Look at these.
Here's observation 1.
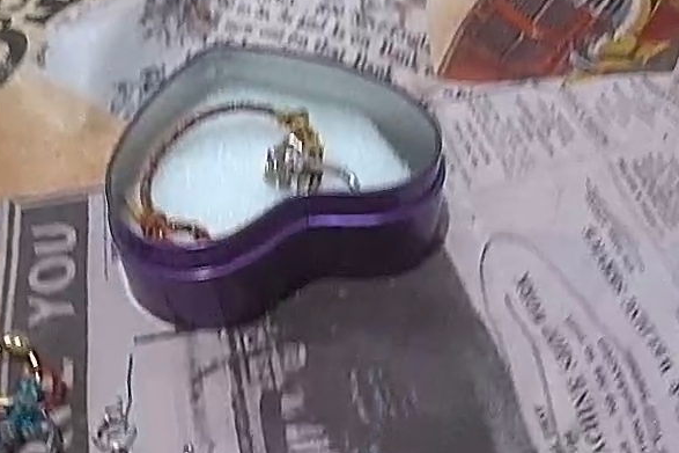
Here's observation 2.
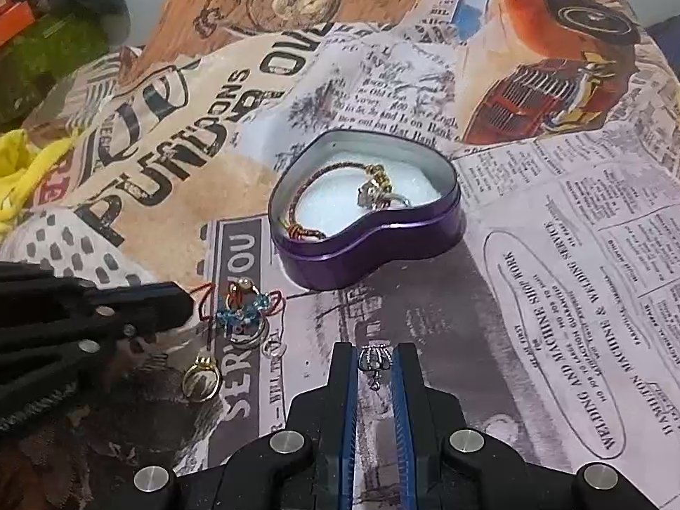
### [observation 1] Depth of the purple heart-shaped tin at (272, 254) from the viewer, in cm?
Approximately 19.5 centimetres

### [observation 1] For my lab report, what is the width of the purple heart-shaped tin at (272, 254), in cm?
Approximately 10.2 centimetres

